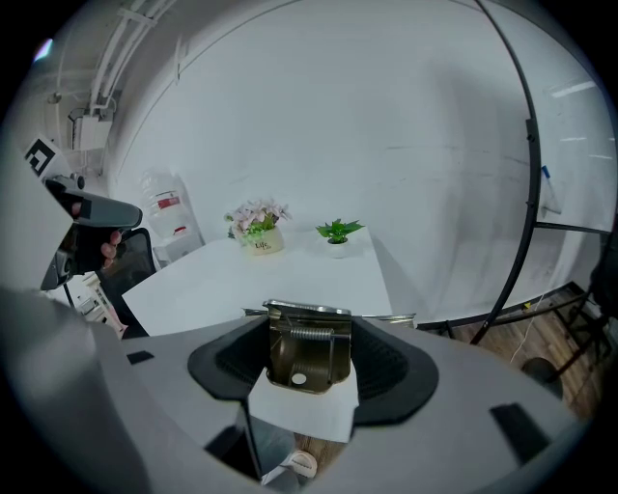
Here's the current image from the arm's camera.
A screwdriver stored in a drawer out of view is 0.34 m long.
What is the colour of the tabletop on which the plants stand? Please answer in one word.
White

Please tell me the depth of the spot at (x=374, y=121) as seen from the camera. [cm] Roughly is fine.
Somewhere near 45 cm.

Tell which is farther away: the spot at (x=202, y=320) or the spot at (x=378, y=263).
I'd go with the spot at (x=378, y=263).

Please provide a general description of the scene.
The photograph shows a wide-angle view of a room with a table set against a plain wall, on which a pot of pale pink flowers and a small green potted plant are standing. A gripper with black jaws is in the foreground, holding a metallic clip with a visible spring. A hand holding a dark device is visible on the left, and a whiteboard on a black frame stands on the right.

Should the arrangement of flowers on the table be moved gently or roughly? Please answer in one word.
Gently

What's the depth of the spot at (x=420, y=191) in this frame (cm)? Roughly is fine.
Around 50 cm.

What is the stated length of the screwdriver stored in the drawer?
0.34 m

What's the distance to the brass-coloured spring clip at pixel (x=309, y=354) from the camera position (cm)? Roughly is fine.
Roughly 9 cm.

